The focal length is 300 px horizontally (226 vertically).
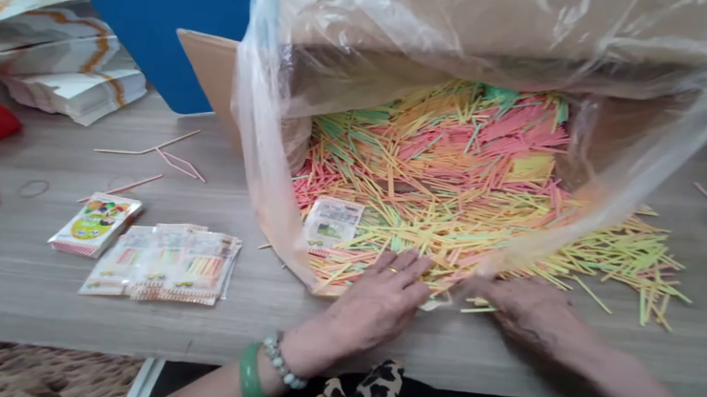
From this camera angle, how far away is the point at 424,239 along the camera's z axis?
1.269 feet

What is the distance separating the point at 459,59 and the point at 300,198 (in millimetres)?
279

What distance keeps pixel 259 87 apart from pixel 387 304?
30.1 cm

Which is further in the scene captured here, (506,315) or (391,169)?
(391,169)

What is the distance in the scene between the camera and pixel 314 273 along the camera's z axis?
38.3 centimetres

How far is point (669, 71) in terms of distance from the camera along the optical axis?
234mm

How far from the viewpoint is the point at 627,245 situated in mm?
438

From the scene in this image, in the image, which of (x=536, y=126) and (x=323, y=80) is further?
(x=536, y=126)

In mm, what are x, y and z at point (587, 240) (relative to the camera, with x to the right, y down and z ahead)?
(338, 80, 445)

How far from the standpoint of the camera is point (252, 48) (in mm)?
252

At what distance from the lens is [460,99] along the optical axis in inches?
17.63

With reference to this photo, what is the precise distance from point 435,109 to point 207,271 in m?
0.436

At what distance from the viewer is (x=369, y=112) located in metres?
0.465

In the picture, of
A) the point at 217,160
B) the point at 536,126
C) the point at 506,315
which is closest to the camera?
the point at 506,315

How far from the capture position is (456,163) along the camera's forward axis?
0.469 m

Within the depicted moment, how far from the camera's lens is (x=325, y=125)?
1.479ft

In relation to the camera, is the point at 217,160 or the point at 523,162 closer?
the point at 523,162

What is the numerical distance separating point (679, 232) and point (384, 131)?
1.598 feet

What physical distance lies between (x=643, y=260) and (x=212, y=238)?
591 millimetres

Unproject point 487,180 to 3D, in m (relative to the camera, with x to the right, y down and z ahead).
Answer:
(0.201, -0.037, 0.452)

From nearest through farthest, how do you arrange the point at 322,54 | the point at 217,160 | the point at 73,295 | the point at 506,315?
the point at 322,54
the point at 506,315
the point at 73,295
the point at 217,160

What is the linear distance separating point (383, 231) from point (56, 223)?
1.589 ft

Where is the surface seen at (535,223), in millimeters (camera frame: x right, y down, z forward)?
(250, 45, 421)
